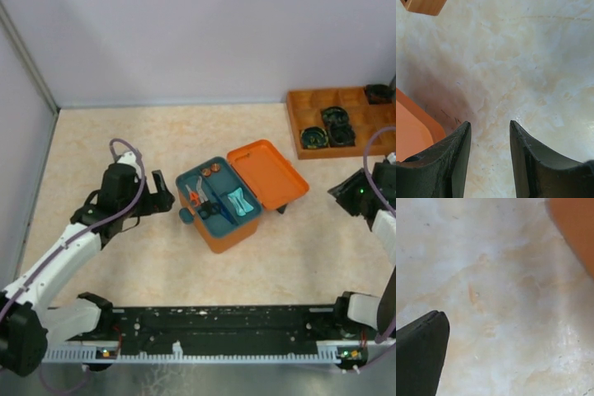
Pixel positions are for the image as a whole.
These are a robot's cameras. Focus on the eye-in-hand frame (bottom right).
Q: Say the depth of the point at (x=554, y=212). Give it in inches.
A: Roughly 10.6 inches from the viewpoint.
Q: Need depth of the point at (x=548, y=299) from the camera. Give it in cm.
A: About 28.3 centimetres.
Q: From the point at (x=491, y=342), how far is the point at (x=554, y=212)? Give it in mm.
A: They're about 102 millimetres apart.
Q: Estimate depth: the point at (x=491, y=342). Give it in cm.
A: The camera is 27.7 centimetres from the point at (x=491, y=342).
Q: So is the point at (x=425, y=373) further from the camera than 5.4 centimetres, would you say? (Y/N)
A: Y
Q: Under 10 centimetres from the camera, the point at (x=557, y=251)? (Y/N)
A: N
